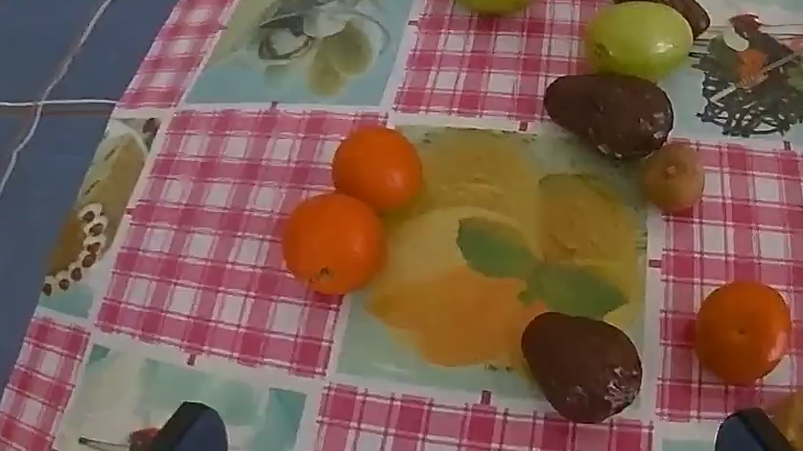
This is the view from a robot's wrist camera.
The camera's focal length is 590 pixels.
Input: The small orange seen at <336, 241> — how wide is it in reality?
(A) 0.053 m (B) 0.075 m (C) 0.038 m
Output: C
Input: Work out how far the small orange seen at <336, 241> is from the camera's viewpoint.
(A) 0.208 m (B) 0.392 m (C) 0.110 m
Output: A
